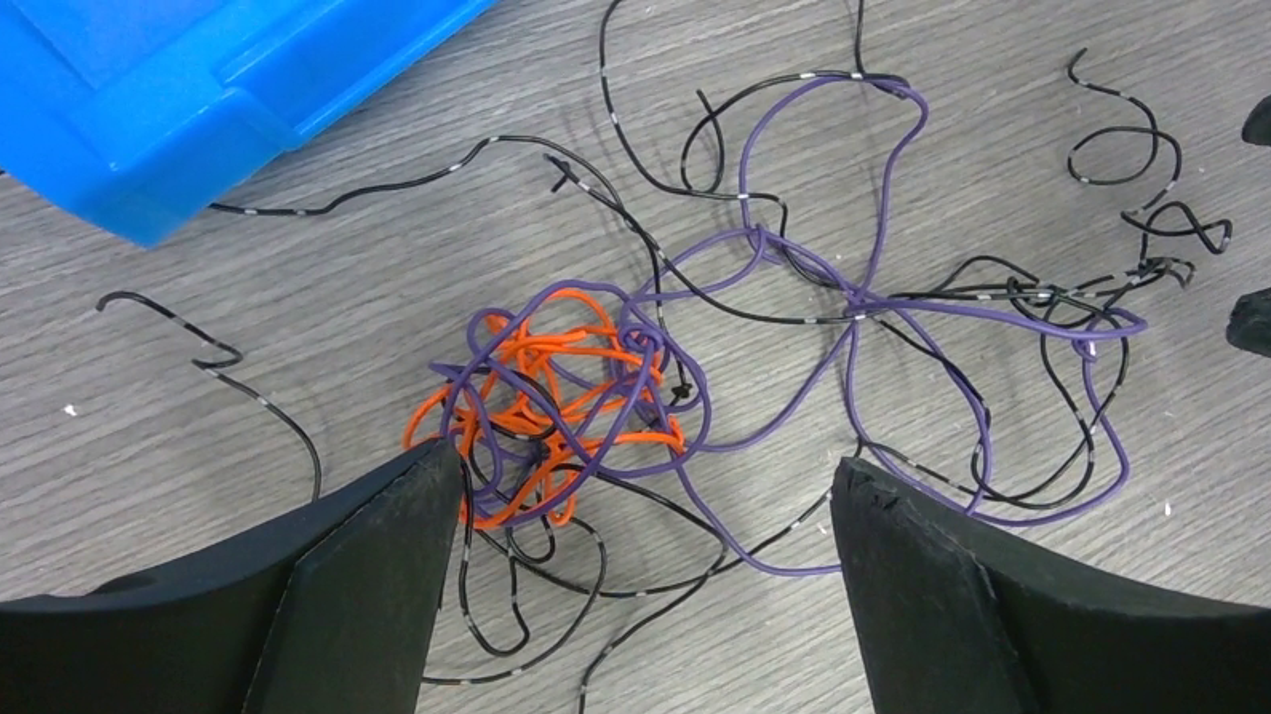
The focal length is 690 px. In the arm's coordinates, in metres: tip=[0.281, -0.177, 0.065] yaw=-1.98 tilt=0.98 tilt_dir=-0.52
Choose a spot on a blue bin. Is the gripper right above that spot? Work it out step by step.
Blue bin: at (149, 95)
Going straight down, the gripper lands at: (617, 465)
Offset right in the image: about -0.099 m
Offset up in the image: about 0.073 m
Image right, in the arm's axes = (cos(yaw), sin(yaw)) = (cos(-1.98), sin(-1.98)) = (-0.398, -0.917)
Image up, in the arm's axes = (-sin(yaw), cos(yaw)) = (0.917, -0.398)
Move = offset right * image right + offset up * image up = -0.099 * (-0.398, -0.917) + 0.073 * (0.917, -0.398) = (0.106, 0.062) m
Goal = tip + move = (0.281, -0.177) + (0.106, 0.062) = (0.387, -0.115) m
Length of the move = sqrt(0.106^2 + 0.062^2) = 0.123 m
Lined up (within 0.02 m)? 0.123 >= 0.02, so no
